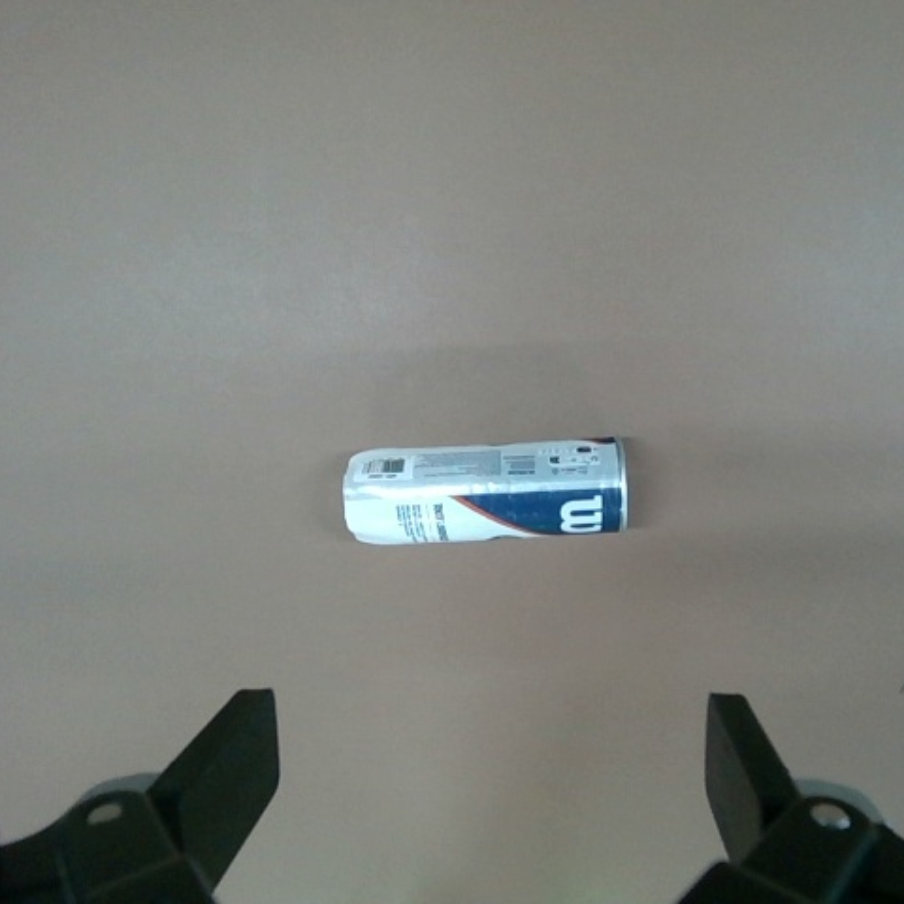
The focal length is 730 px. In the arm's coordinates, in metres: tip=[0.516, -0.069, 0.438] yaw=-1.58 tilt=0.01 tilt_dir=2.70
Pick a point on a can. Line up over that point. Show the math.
Can: at (558, 488)
Spot straight below the gripper: (526, 495)
Offset right in the image ≈ 0.023 m
Offset up in the image ≈ 0.004 m
Image right, in the arm's axes = (cos(yaw), sin(yaw)) = (cos(-1.58), sin(-1.58)) = (-0.009, -1.000)
Image up, in the arm's axes = (-sin(yaw), cos(yaw)) = (1.000, -0.009)
Move = offset right × image right + offset up × image up = 0.023 × (-0.009, -1.000) + 0.004 × (1.000, -0.009) = (0.004, -0.023) m
New position = tip + move = (0.516, -0.069) + (0.004, -0.023) = (0.520, -0.092) m
Length of the move = √(0.004² + (-0.023)²) = 0.023 m
Lined up before the move (within 0.02 m)? 0.023 ≥ 0.02, so no
